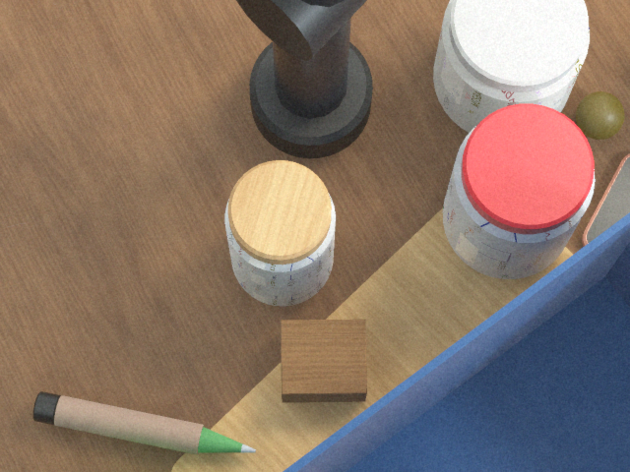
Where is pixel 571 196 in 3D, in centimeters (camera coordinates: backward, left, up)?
(-95.5, -14.2, 2.2)

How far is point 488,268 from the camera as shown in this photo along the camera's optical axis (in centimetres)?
103.8

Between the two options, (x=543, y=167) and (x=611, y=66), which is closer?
(x=543, y=167)

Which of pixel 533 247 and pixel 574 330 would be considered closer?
pixel 533 247

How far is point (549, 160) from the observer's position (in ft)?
3.151

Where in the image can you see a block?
[323,361]

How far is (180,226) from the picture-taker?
1.069 metres

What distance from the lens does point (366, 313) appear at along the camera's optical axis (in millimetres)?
1053

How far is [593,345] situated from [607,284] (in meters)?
0.040

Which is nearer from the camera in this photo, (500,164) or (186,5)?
(500,164)

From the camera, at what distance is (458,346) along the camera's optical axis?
877 millimetres

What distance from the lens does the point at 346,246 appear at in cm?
106.6

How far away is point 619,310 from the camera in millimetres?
1053

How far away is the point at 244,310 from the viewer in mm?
1055

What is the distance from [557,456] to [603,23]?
11.12 inches

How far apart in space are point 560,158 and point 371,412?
195mm

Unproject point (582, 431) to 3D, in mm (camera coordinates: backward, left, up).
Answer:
(-1033, -161, -117)

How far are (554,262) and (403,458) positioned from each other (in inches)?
6.09

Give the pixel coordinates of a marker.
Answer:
[132,426]
